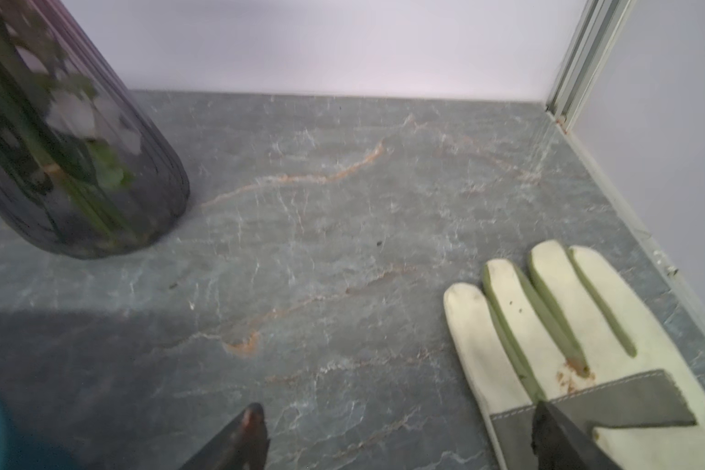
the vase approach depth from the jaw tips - 4.4 in
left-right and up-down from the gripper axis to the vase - 7.4 in left and 2.2 in up
